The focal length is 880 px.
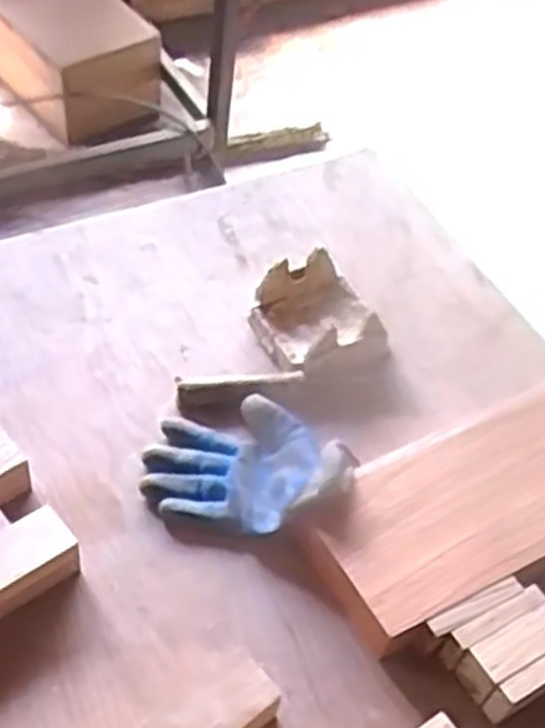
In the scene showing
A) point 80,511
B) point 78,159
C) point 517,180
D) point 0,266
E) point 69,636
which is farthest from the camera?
point 517,180

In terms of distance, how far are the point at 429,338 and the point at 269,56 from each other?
144.6cm

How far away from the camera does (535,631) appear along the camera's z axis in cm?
62.3

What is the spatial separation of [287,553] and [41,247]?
441 millimetres

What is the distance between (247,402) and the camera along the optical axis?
0.783m

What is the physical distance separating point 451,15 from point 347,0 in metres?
0.452

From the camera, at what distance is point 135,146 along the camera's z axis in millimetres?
1950

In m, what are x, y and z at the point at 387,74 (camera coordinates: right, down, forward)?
(0.265, -0.668, 2.153)

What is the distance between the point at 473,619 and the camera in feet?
2.050

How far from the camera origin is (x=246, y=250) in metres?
0.938

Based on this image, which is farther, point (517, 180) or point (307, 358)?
point (517, 180)

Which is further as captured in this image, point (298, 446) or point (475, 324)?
point (475, 324)

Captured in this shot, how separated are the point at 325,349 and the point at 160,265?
0.217 meters

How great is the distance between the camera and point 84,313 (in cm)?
86.0

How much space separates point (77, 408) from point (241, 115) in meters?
1.494

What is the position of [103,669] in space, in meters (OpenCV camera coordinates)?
(-0.123, 0.223, 0.617)

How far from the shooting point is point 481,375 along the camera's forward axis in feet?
2.792

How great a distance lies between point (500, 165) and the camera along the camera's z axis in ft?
7.268

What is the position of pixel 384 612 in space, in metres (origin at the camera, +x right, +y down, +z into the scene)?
(0.081, 0.180, 0.624)

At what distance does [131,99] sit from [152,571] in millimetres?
1593

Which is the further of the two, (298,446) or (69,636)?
(298,446)

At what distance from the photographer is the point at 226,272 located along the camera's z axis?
0.911 metres

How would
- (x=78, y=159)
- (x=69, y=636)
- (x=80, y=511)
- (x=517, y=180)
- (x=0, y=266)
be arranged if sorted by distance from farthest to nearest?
(x=517, y=180)
(x=78, y=159)
(x=0, y=266)
(x=80, y=511)
(x=69, y=636)
